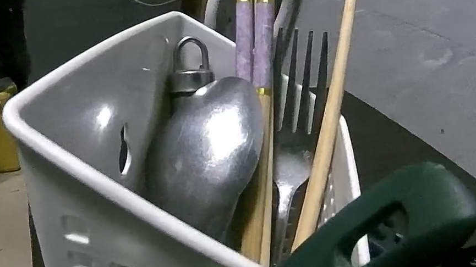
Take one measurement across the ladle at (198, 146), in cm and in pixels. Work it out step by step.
Real span ≈ 3.8 cm
Edge pixels: (162, 131), (255, 170)
Apparent span = √((255 − 162)² + (170 − 131)²) = 101 px
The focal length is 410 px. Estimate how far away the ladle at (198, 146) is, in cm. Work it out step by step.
Distance = focal length × real span / apparent span = 410 × 3.8 / 101 = 15.4 cm
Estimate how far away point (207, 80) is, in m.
0.164
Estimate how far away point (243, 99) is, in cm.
15.0
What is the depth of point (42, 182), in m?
0.076
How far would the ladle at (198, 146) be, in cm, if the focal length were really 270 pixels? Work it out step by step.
Distance = focal length × real span / apparent span = 270 × 3.8 / 101 = 10.2 cm
